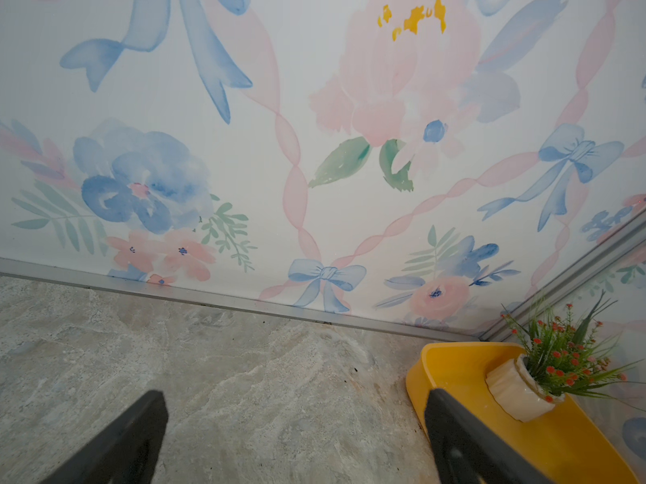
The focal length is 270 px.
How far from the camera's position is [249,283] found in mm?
454

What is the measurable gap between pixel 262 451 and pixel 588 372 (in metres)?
0.543

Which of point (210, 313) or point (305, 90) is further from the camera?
point (210, 313)

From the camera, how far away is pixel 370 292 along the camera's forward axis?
53.7 cm

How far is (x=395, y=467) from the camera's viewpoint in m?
0.370

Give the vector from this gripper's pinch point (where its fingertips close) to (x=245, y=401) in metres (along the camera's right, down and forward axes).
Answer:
(-0.091, 0.140, 0.242)

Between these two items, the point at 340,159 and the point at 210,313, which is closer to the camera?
the point at 340,159

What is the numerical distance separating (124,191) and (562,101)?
1.860ft

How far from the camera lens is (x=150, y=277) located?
0.398m

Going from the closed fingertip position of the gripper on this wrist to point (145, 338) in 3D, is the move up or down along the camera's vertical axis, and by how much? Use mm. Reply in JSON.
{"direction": "down", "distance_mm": 65}

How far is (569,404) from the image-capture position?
1.752 ft

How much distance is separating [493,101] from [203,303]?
0.481m

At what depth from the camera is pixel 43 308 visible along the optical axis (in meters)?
0.296

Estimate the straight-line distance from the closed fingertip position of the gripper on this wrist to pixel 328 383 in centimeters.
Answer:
35.2

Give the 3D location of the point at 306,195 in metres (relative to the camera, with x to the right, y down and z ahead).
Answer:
(-0.025, -0.060, 0.380)

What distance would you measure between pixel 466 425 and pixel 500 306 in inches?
27.47

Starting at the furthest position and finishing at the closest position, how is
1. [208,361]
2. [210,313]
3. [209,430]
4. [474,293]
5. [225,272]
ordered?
[474,293] → [225,272] → [210,313] → [208,361] → [209,430]

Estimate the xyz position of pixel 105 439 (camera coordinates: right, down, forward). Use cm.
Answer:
(-5.5, 4.7, 6.3)

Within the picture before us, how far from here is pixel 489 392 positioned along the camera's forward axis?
1.842ft

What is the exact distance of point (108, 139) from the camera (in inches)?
10.99

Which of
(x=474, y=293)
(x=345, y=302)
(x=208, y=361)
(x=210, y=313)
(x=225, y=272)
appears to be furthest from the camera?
(x=474, y=293)

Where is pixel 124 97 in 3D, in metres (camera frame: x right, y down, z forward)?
(-0.205, -0.139, 0.261)

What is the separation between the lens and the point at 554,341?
1.704ft

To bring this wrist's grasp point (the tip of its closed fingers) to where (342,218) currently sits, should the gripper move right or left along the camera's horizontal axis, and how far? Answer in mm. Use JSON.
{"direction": "right", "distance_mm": 37}

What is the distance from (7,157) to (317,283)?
1.424 ft

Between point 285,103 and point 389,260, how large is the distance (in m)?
0.307
